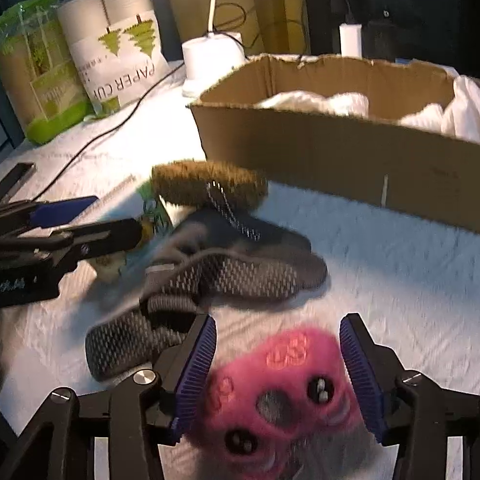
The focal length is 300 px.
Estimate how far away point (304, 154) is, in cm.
18.8
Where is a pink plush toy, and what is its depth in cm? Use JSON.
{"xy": [285, 391], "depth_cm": 10.1}
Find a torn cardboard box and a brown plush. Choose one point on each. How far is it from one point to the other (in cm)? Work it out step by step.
Torn cardboard box: pixel (377, 161), depth ≈ 16.5 cm
Brown plush: pixel (180, 183), depth ≈ 17.1 cm
Gap across the image ≈ 11.8 cm
Depth gap = 17.1 - 16.5 = 0.6 cm
Distance = sqrt(gap across the image^2 + depth gap^2) = sqrt(11.8^2 + 0.6^2) = 11.8 cm
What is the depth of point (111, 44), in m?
0.316
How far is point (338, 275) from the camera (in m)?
0.167
